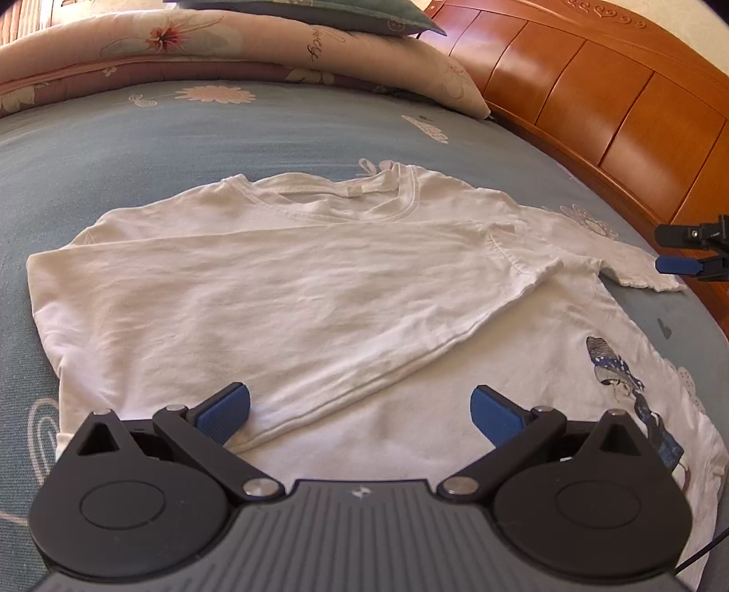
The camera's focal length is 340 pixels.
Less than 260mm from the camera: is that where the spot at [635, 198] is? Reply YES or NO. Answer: NO
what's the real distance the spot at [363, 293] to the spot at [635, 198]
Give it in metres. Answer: 0.874m
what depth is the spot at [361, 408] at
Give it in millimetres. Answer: 156mm
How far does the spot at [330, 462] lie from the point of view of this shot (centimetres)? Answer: 13.3cm
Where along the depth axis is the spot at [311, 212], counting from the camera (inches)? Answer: 10.2in
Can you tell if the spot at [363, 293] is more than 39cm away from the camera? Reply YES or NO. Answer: NO
